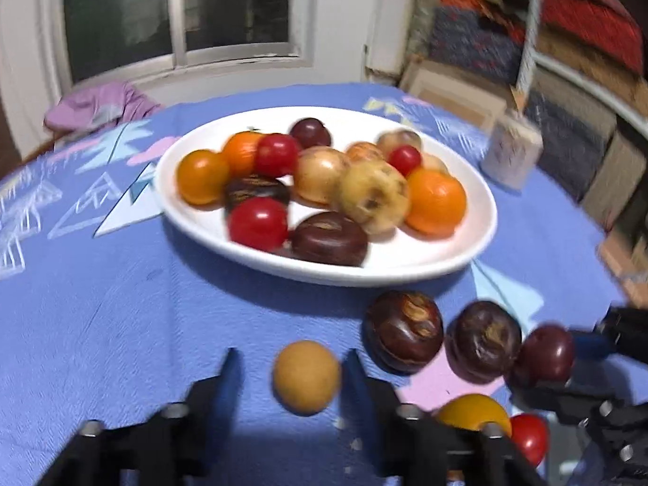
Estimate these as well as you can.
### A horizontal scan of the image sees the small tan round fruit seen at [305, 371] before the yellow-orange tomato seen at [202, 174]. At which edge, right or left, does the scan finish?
Left

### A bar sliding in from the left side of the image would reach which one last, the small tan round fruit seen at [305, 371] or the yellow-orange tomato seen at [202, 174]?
The small tan round fruit

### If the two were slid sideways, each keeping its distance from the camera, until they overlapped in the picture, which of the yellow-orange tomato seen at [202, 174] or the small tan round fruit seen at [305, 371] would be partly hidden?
The yellow-orange tomato

